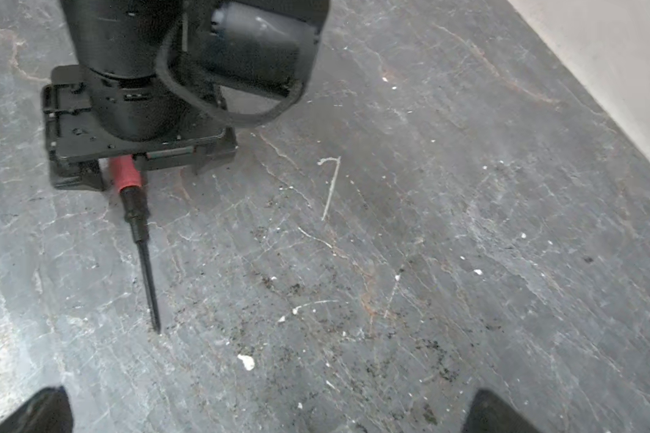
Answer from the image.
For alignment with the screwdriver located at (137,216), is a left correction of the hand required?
Yes
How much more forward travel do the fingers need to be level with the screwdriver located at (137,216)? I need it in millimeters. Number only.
210
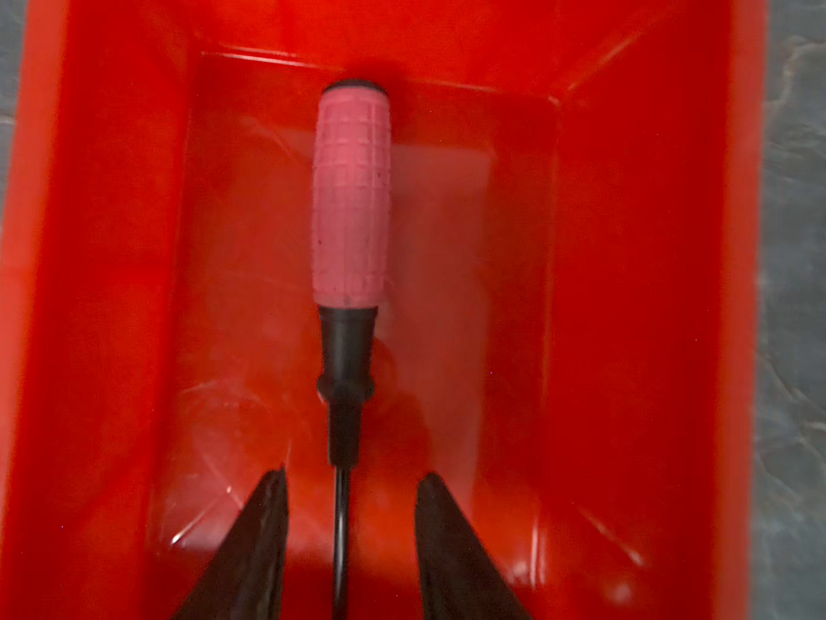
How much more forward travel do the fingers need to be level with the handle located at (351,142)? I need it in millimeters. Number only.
44
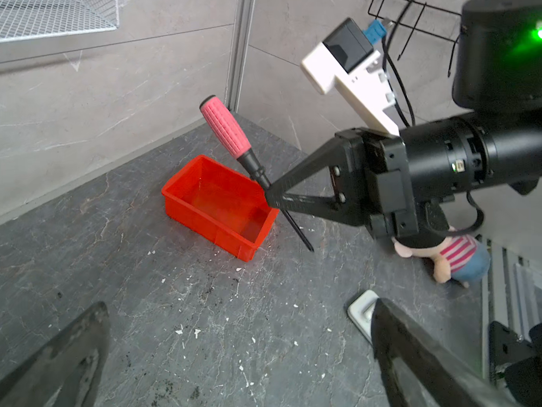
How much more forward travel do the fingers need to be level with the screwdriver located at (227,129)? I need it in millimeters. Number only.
155
